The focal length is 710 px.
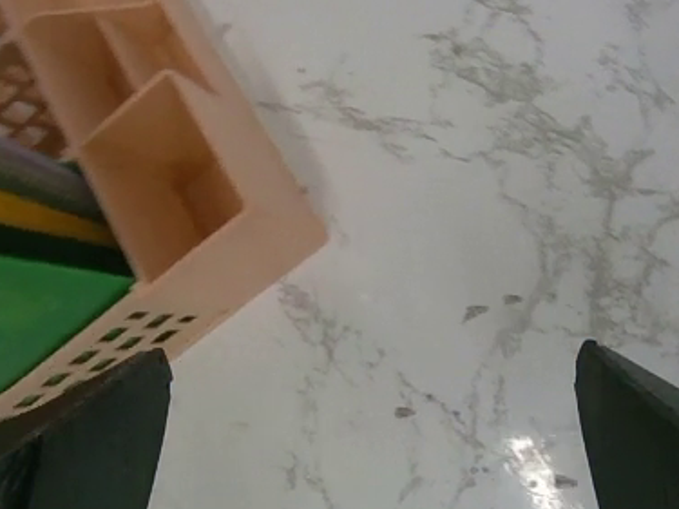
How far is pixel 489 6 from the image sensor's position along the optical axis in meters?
0.37

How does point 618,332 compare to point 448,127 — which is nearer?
point 618,332

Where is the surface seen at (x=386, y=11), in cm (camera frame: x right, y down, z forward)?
(2.6, -13.4, 39.5)

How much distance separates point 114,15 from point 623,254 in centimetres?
29.4

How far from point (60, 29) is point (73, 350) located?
0.17 m

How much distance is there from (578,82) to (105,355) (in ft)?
0.91

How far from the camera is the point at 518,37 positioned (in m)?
0.36

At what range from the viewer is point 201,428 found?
1.327 feet

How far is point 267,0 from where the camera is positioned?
1.398ft

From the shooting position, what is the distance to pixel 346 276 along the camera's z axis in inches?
15.07

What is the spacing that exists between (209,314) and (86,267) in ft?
0.33

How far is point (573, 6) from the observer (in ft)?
1.17

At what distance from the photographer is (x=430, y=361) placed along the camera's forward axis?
1.178 ft

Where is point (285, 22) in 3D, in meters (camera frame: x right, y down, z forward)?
(-0.031, -0.135, 0.419)

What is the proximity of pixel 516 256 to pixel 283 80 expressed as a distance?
0.557 ft

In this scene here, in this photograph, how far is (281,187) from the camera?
0.37m

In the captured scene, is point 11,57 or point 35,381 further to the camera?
point 11,57

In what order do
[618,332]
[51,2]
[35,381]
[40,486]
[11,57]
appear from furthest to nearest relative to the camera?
[51,2], [11,57], [35,381], [618,332], [40,486]

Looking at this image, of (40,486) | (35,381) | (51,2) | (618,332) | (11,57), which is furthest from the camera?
(51,2)

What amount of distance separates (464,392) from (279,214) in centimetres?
12.6

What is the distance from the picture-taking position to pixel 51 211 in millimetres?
317

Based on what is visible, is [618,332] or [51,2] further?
[51,2]

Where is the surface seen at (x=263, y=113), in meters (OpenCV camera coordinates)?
(-0.043, -0.081, 0.416)
